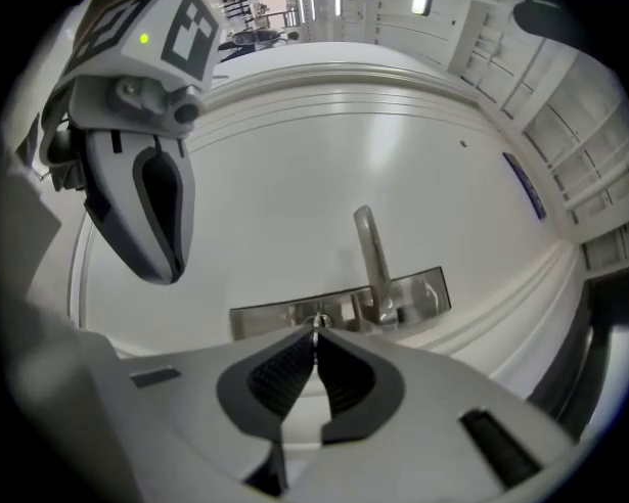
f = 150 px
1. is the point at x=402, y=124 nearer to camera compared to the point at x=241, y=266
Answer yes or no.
No.
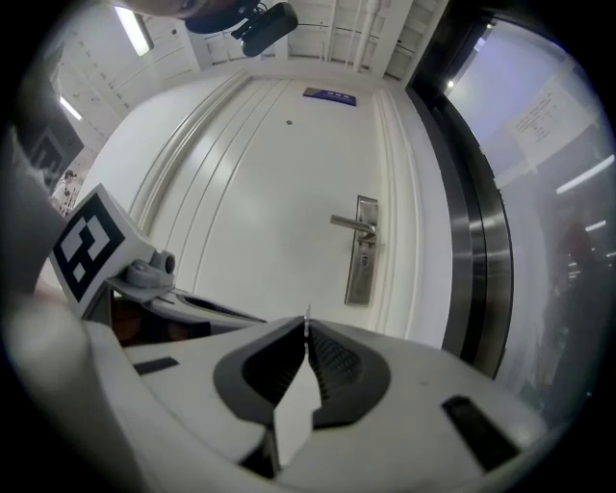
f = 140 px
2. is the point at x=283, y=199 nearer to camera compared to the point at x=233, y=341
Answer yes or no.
No.
